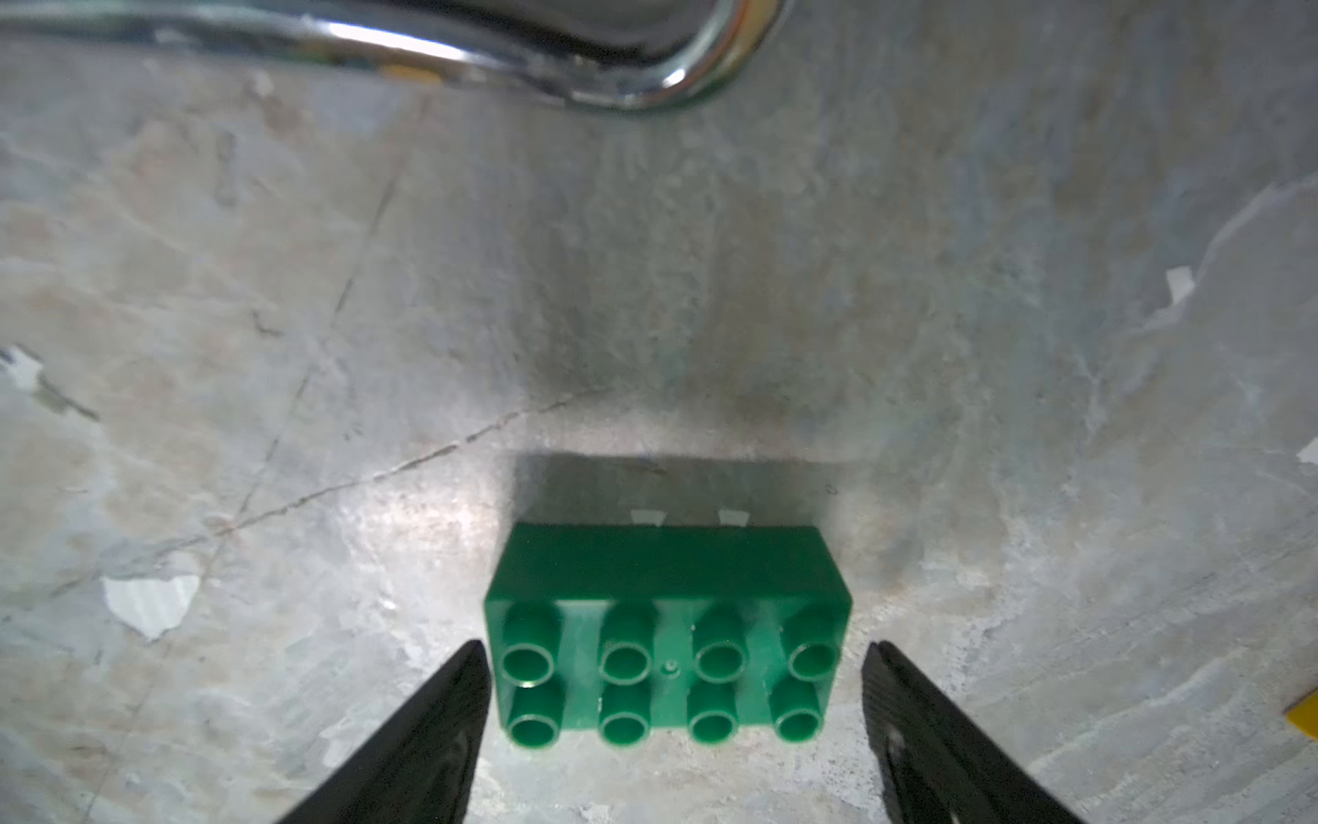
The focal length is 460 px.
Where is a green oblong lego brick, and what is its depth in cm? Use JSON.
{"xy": [666, 636], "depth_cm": 8.2}
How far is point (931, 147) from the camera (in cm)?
7.3
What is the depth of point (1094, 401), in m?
0.09
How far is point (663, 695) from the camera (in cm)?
8.6
